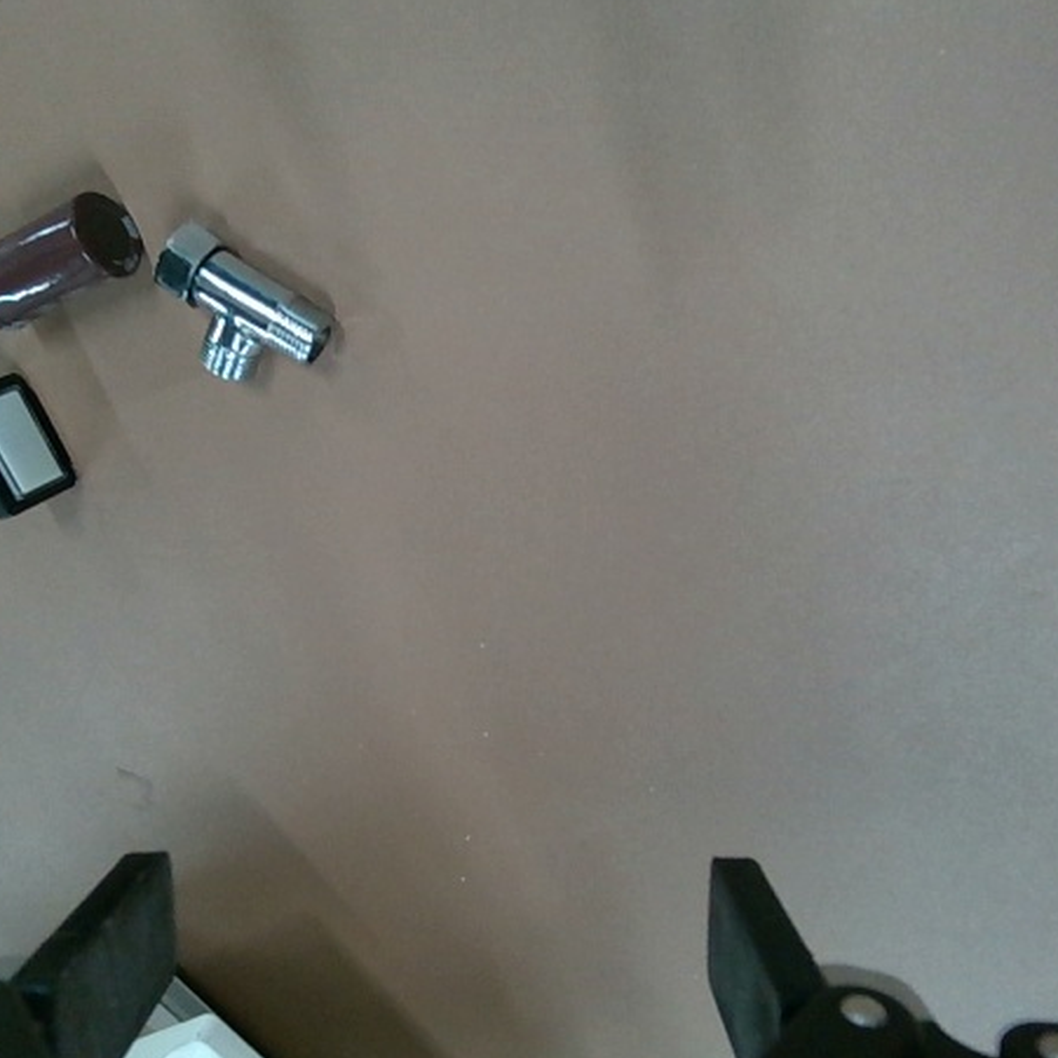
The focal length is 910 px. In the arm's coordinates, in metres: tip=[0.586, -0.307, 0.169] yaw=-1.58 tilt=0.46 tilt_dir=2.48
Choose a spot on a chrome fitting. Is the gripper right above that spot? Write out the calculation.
Chrome fitting: at (245, 299)
Spot straight below the gripper: (610, 531)
Gap right in the picture ≈ -0.121 m
Gap up in the picture ≈ 0.078 m
Picture right, in the arm's axes = (cos(yaw), sin(yaw)) = (cos(-1.58), sin(-1.58)) = (-0.009, -1.000)
Picture up, in the arm's axes = (-sin(yaw), cos(yaw)) = (1.000, -0.009)
Move = gap right · picture right + gap up · picture up = -0.121 · (-0.009, -1.000) + 0.078 · (1.000, -0.009) = (0.079, 0.120) m
Target = tip + move = (0.586, -0.307) + (0.079, 0.120) = (0.665, -0.187) m
Length of the move = √(0.079² + 0.120²) = 0.144 m
Lined up (within 0.02 m)? 0.144 ≥ 0.02, so no
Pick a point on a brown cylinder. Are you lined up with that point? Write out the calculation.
Brown cylinder: at (50, 256)
Spot straight below the gripper: (610, 531)
Gap right in the picture ≈ -0.187 m
Gap up in the picture ≈ 0.092 m
Picture right, in the arm's axes = (cos(yaw), sin(yaw)) = (cos(-1.58), sin(-1.58)) = (-0.009, -1.000)
Picture up, in the arm's axes = (-sin(yaw), cos(yaw)) = (1.000, -0.009)
Move = gap right · picture right + gap up · picture up = -0.187 · (-0.009, -1.000) + 0.092 · (1.000, -0.009) = (0.094, 0.186) m
Target = tip + move = (0.586, -0.307) + (0.094, 0.186) = (0.680, -0.121) m
Length of the move = √(0.094² + 0.186²) = 0.208 m
Lined up (within 0.02 m)? 0.208 ≥ 0.02, so no
